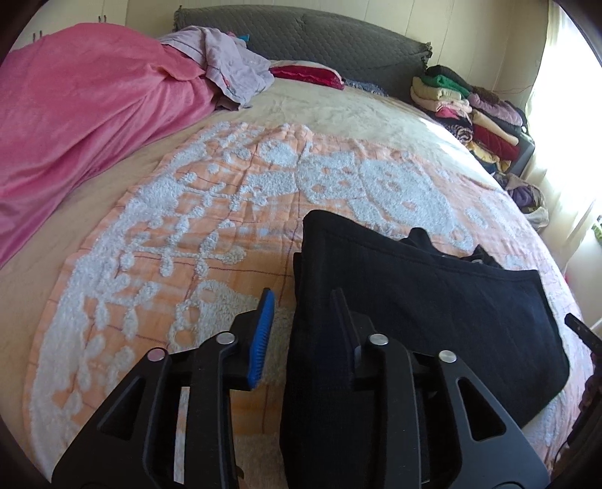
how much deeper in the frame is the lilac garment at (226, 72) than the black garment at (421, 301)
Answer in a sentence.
The extra depth of the lilac garment at (226, 72) over the black garment at (421, 301) is 32.8 cm.
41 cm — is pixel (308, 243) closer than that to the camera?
Yes.
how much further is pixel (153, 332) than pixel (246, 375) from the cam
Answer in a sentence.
Seen from the camera, pixel (153, 332) lies further off than pixel (246, 375) by about 7.8 cm.
